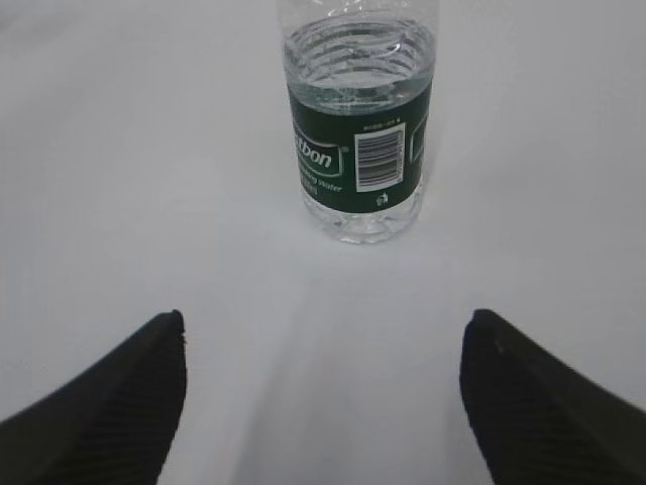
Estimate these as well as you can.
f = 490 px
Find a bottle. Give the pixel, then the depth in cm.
column 360, row 132, 19.0 cm
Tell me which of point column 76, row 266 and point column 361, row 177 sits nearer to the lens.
Point column 361, row 177
